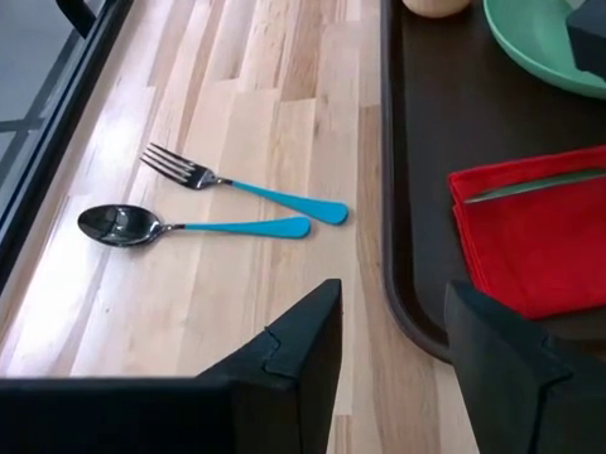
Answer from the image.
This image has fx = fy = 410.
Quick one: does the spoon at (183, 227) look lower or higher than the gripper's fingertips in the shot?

Higher

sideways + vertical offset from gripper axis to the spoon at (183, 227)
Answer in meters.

Left 0.167 meters, down 0.063 meters

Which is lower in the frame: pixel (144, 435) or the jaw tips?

Pixel (144, 435)

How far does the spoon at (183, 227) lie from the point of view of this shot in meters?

Approximately 0.355 meters

